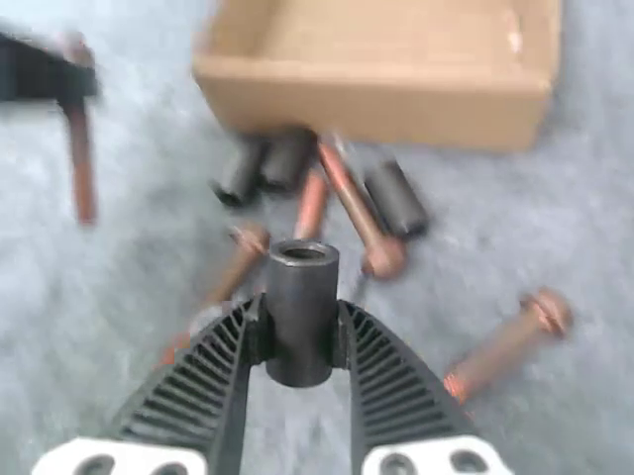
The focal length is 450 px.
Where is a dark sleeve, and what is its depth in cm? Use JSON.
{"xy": [299, 312], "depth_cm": 11.4}
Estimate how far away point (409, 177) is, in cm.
21.5
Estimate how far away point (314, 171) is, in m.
0.224
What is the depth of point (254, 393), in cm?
17.4
